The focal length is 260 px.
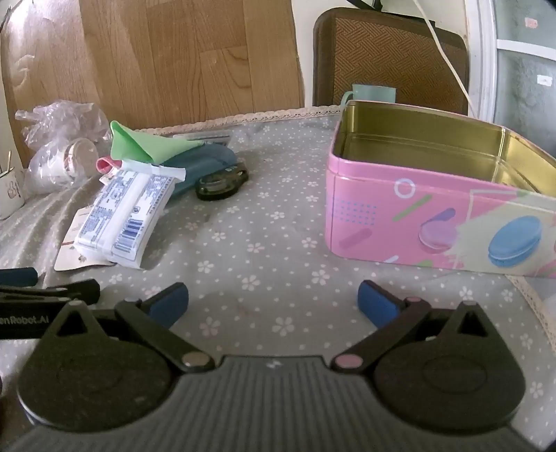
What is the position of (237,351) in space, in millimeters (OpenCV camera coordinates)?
(-18, 64, 116)

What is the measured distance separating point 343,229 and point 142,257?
0.151 meters

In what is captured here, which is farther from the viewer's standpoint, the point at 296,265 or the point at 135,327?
the point at 296,265

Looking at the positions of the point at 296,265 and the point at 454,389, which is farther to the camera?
the point at 296,265

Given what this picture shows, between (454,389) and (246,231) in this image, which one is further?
(246,231)

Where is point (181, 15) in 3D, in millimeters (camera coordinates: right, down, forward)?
(-159, -359, 316)

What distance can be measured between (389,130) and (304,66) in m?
0.186

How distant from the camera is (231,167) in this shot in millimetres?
295

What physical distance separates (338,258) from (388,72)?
0.400 m

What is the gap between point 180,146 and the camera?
10.42 inches

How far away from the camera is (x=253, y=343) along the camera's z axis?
11.9 cm

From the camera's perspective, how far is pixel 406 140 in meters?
0.366

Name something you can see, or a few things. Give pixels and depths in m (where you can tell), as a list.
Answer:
- green cloth (142, 143): 0.219 m
- open pink tin (434, 205): 0.126 m
- white tissue pack (122, 216): 0.182 m
- dark clip-like ring (222, 181)
- blue pouch (205, 160): 0.282 m

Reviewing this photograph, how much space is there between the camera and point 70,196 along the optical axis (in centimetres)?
31.5

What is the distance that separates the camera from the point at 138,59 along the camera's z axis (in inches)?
13.94

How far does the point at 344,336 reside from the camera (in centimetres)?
11.8

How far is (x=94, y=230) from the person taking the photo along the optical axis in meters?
0.172

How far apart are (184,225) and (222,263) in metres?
0.067
